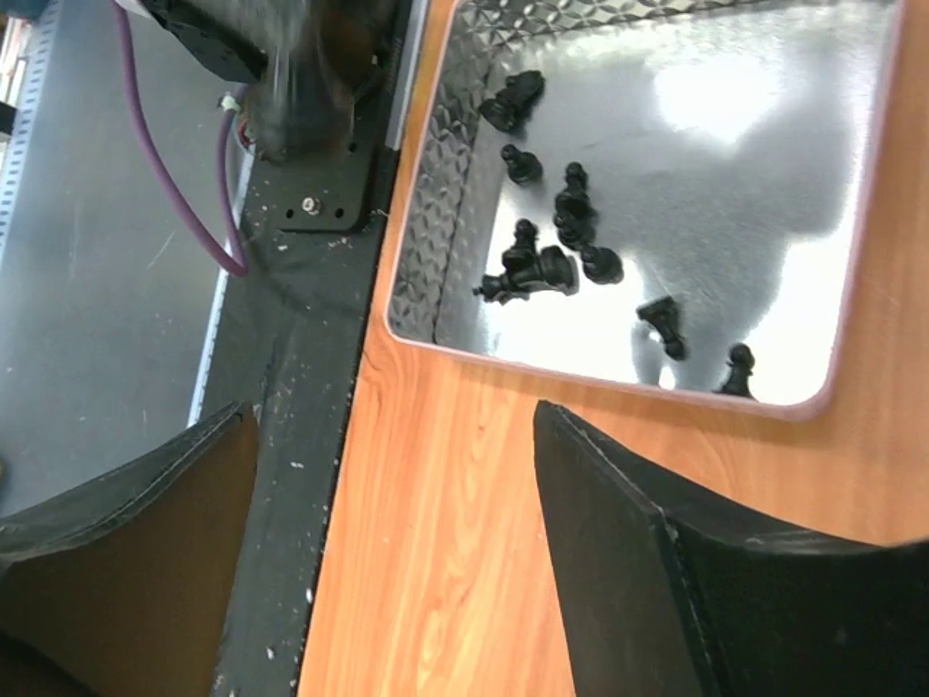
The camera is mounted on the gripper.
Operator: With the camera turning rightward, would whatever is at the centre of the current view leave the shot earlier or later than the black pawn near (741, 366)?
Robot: earlier
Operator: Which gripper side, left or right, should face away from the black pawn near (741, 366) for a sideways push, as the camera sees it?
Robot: left
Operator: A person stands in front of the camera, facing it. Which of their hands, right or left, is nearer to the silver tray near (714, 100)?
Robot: left
